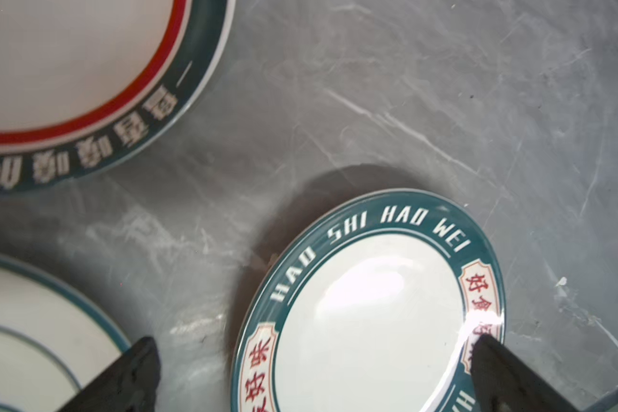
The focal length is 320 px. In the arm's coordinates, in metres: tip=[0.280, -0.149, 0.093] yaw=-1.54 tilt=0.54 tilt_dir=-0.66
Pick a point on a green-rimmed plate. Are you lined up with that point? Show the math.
Green-rimmed plate: at (366, 327)
Spot straight below the gripper: (264, 274)
Gap right in the image: about 0.068 m
Gap up in the image: about -0.045 m
Image right, in the arm's axes = (cos(yaw), sin(yaw)) = (cos(-1.54), sin(-1.54)) = (0.031, -1.000)
Image up, in the arm's axes = (-sin(yaw), cos(yaw)) = (1.000, 0.031)
Move = gap right * image right + gap up * image up = 0.068 * (0.031, -1.000) + (-0.045) * (1.000, 0.031) = (-0.043, -0.069) m
New position = tip + move = (0.280, -0.149) + (-0.043, -0.069) = (0.237, -0.218) m
Length of the move = sqrt((-0.043)^2 + (-0.069)^2) = 0.081 m
Lined up (within 0.02 m)? 0.081 >= 0.02, so no
